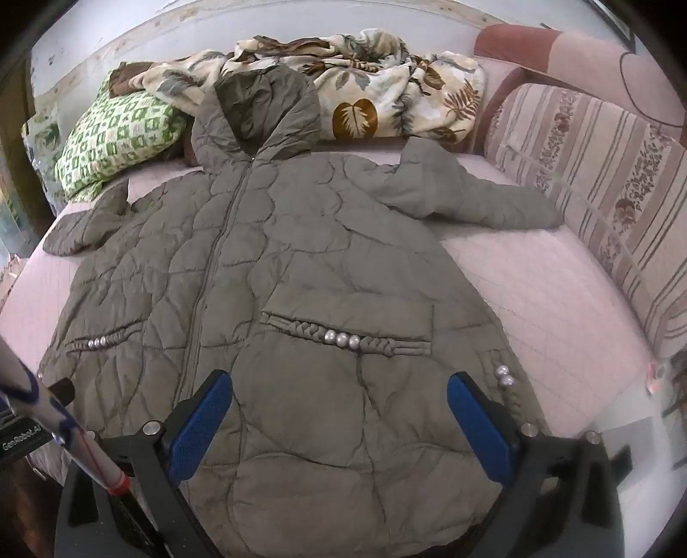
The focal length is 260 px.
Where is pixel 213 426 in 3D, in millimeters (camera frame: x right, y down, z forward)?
(-48, 49, 83)

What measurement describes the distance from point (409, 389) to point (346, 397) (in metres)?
0.044

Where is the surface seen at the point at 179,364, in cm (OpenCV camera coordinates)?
(-13.5, 5.8, 18.7)

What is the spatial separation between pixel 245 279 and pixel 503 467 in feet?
0.823

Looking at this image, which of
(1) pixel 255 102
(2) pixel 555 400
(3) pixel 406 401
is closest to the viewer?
(3) pixel 406 401

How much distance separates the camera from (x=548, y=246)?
357mm

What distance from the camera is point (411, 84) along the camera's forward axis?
0.524m

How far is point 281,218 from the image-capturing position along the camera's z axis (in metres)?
0.331

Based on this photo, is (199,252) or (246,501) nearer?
(246,501)

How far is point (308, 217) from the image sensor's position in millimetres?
327

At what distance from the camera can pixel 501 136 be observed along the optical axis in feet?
1.816

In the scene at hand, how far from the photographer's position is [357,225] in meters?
0.306

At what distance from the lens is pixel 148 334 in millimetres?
201

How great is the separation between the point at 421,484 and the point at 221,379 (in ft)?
0.442

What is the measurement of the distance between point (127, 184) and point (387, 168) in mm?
517

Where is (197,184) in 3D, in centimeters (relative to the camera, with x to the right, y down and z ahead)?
(-26.6, -20.7, 41.0)

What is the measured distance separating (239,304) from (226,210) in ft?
0.667

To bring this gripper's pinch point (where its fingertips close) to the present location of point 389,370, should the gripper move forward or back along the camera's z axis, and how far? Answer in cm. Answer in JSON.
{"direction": "forward", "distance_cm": 5.6}

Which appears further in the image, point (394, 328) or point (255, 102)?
point (255, 102)

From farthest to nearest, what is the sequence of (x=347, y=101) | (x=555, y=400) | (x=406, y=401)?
(x=347, y=101), (x=555, y=400), (x=406, y=401)

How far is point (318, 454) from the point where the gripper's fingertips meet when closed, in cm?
6.8

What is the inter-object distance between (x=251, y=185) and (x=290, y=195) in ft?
0.285

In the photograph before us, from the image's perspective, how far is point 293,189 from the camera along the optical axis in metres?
0.389

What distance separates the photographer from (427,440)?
0.485 feet

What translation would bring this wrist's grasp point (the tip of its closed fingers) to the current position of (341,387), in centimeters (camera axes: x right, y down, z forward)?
(0.1, 2.7, 4.6)

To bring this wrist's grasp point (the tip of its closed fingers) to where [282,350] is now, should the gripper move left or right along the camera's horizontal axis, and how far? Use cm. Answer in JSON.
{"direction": "left", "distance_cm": 4.4}

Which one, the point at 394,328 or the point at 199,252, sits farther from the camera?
the point at 199,252
